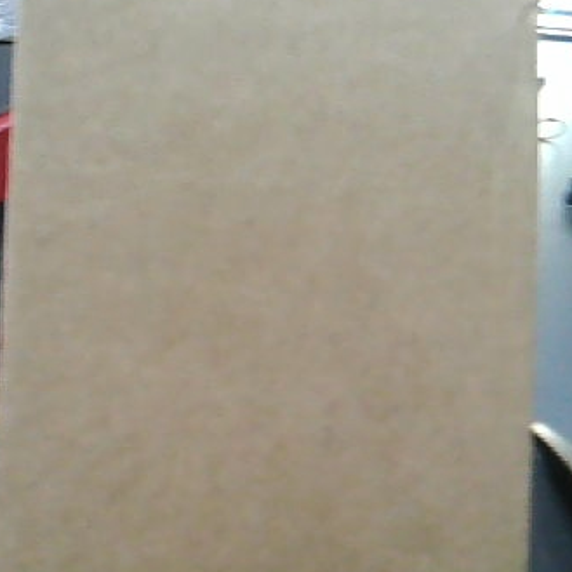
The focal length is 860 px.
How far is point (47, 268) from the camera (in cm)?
8.0
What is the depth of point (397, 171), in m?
0.08
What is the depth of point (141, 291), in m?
0.08
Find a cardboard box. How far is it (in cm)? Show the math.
Pixel: (266, 263)
Edges: (4, 272), (534, 287)
Size in pixels = √((534 - 4)² + (287 - 272)²) = 530 px
Physical size ≈ 4.9 cm
Distance = focal length × physical size / size in pixels = 860 × 4.9 / 530 = 8.0 cm
